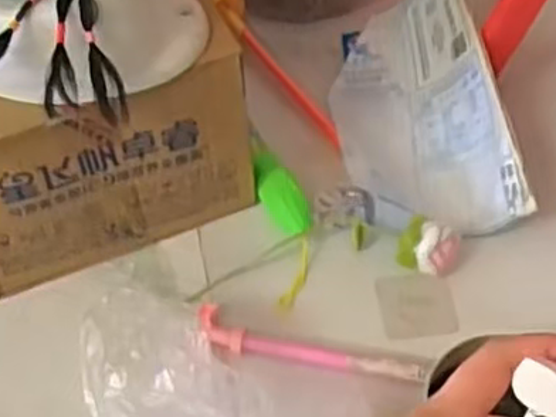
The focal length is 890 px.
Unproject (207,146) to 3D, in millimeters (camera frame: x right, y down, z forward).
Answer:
(-65, -57, 824)

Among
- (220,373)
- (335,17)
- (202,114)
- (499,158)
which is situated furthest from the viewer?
(335,17)

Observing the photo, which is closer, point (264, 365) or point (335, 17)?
point (264, 365)

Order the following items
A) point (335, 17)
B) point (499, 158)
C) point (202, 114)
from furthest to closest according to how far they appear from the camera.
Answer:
point (335, 17) → point (499, 158) → point (202, 114)

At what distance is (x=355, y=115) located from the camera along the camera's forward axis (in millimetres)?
987

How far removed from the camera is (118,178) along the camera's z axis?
81.9 centimetres

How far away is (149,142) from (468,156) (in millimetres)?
333

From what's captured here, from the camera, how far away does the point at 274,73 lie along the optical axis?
39.80 inches

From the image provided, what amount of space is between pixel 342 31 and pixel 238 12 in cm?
12.5

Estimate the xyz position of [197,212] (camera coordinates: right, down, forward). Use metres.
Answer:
(-0.081, 0.004, 0.891)

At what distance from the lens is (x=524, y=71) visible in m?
1.000

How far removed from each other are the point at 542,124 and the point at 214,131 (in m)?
0.371

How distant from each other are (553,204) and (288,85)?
31.0 cm

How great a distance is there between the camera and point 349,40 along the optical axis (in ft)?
3.489

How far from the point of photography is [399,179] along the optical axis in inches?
37.17

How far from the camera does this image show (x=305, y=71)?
1027 mm

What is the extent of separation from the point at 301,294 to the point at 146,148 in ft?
0.664

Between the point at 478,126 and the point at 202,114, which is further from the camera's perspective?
the point at 478,126

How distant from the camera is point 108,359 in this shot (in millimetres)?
730

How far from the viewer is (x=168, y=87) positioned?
762 millimetres

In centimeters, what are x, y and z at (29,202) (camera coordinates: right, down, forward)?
(-22.5, -0.6, 79.4)

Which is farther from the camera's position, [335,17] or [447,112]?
[335,17]

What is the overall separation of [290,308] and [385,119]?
260 millimetres
